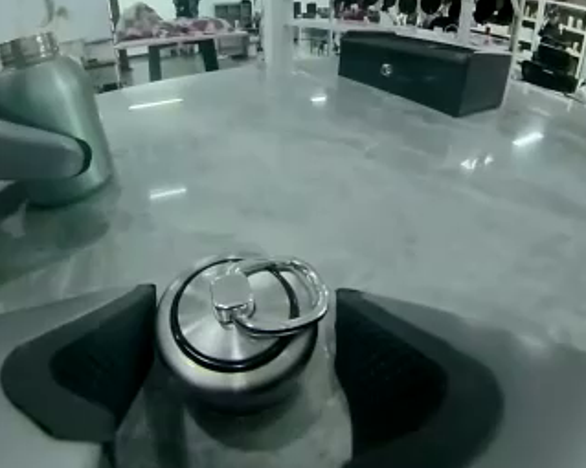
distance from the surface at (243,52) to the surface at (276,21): 380 cm
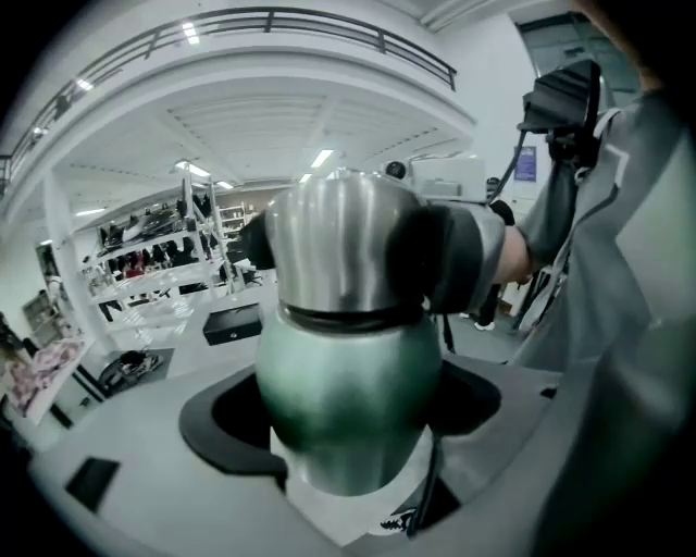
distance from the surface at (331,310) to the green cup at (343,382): 4 cm
